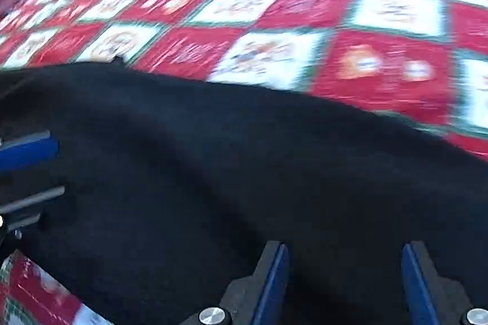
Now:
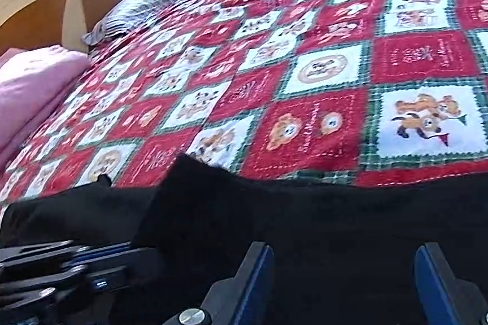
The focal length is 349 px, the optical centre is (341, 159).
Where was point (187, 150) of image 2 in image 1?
[229, 51]
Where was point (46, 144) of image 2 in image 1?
[39, 12]
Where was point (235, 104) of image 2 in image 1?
[290, 17]
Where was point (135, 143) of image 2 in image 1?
[157, 28]
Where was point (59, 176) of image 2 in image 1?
[53, 48]
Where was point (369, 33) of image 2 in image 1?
out of view
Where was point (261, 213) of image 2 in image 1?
[352, 149]
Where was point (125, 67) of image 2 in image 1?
out of view
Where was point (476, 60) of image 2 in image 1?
out of view
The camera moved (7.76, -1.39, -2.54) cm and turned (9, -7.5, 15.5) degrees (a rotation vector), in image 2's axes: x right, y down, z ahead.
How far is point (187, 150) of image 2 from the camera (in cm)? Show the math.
Same point in image 1: (229, 51)
Lens distortion: too large to triangulate
Depth by eye ≈ 31.4 cm
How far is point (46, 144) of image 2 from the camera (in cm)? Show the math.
Same point in image 1: (39, 12)
Lens distortion: too large to triangulate
Depth by eye ≈ 49.5 cm
